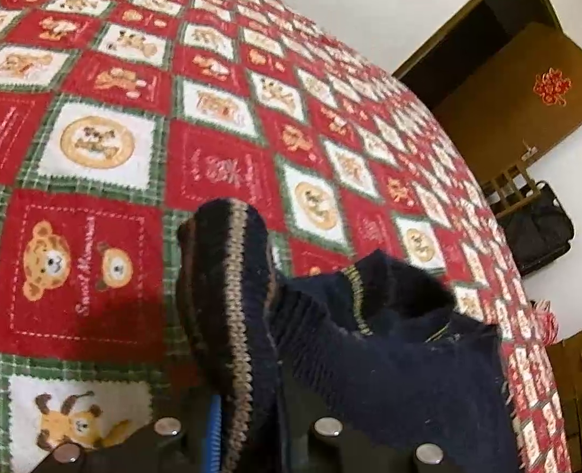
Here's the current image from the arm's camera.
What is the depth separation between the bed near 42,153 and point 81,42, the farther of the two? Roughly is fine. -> 8 cm
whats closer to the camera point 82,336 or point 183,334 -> Point 82,336
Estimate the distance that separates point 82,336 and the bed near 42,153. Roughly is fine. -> 12 cm
